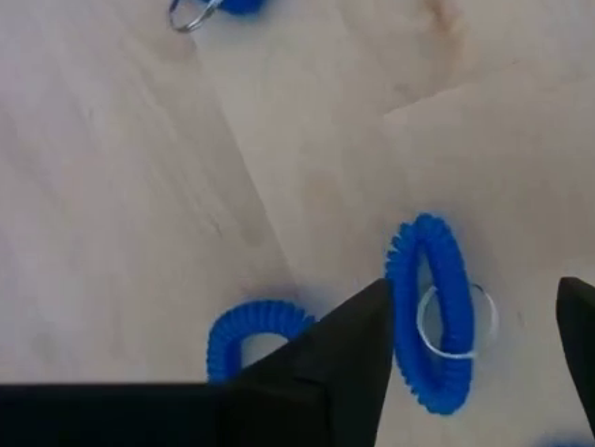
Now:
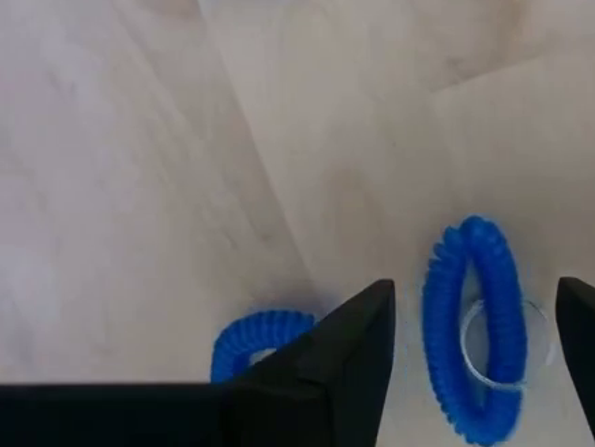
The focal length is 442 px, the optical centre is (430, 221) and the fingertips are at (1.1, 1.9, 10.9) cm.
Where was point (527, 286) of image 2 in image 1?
[471, 271]
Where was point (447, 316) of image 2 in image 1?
[406, 300]
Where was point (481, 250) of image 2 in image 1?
[431, 241]
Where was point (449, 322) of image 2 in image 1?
[408, 305]
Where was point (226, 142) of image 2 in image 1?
[217, 155]
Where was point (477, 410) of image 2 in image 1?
[436, 382]
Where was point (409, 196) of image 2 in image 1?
[369, 198]
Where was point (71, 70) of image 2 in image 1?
[88, 100]
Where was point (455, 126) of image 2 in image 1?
[405, 139]
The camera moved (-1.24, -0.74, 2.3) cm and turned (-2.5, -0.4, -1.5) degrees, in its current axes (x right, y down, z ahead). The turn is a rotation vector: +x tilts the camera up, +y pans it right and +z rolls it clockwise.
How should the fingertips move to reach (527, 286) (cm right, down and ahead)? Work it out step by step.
In image 1: (471, 271)
Lens distortion: small
Without the rotation = (471, 271) rotated by (2.5, 0.4, 1.5) degrees = (473, 253)
Shift in x = 473 - 527 = -54 px
Pixels from centre = 473 - 430 = 43 px
Depth = (focal length × move right - pixels from centre × move ahead) / shift = (442 × (-1.24) - 43 × 2.3) / (-54) = (-548.08 - 98.9) / (-54) = -646.98 / (-54) = 12.0 cm
Right of the camera = (x - centre x) × depth / focal length = (527 - 430) × 12.0 / 442 = 2.6 cm
Down from the camera = (y - centre y) × depth / focal length = (286 - 221) × 12.0 / 442 = 1.8 cm
Offset = (right, down, depth) - fingertips = (2.6, 1.8, 12.0) - (1.1, 1.9, 10.9) = (1.5, -0.1, 1.1) cm
Between the fingers? maybe
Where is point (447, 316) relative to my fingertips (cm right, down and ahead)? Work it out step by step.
In image 1: (406, 300)
Lens distortion: small
Without the rotation = (406, 300) rotated by (2.5, 0.4, 1.5) degrees = (407, 280)
Shift in x = 407 - 447 = -40 px
Pixels from centre = 407 - 430 = -23 px
Depth = (focal length × move right - pixels from centre × move ahead) / shift = (442 × (-1.24) - (-23) × 2.3) / (-40) = (-548.08 - (-52.9)) / (-40) = -495.18 / (-40) = 12.4 cm
Right of the camera = (x - centre x) × depth / focal length = (447 - 430) × 12.4 / 442 = 0.5 cm
Down from the camera = (y - centre y) × depth / focal length = (316 - 221) × 12.4 / 442 = 2.7 cm
Offset = (right, down, depth) - fingertips = (0.5, 2.7, 12.4) - (1.1, 1.9, 10.9) = (-0.6, 0.8, 1.5) cm
Between the fingers? maybe
